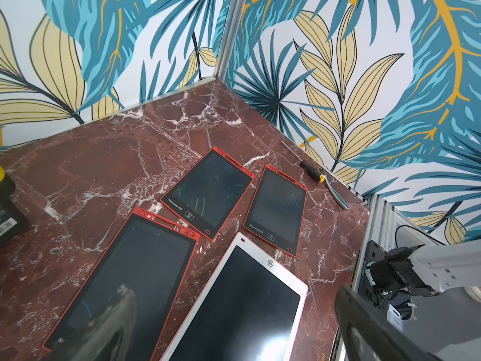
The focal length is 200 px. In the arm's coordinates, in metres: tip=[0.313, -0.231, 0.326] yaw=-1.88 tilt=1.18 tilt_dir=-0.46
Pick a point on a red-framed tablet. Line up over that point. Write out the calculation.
Red-framed tablet: pixel (134, 266)
Spot straight below the gripper: (171, 338)
Error right in the image ≈ -0.083 m
Error up in the image ≈ 0.094 m
Image right, in the arm's axes = (cos(yaw), sin(yaw)) = (cos(-1.88), sin(-1.88)) = (-0.304, -0.953)
Image up, in the arm's axes = (-sin(yaw), cos(yaw)) = (0.953, -0.304)
Move = error right * image right + error up * image up = -0.083 * (-0.304, -0.953) + 0.094 * (0.953, -0.304) = (0.115, 0.051) m
New position = tip + move = (0.313, -0.231) + (0.115, 0.051) = (0.428, -0.180) m
Distance to move = sqrt(0.115^2 + 0.051^2) = 0.126 m
Lined up to begin with (within 0.02 m)? 0.126 >= 0.02, so no
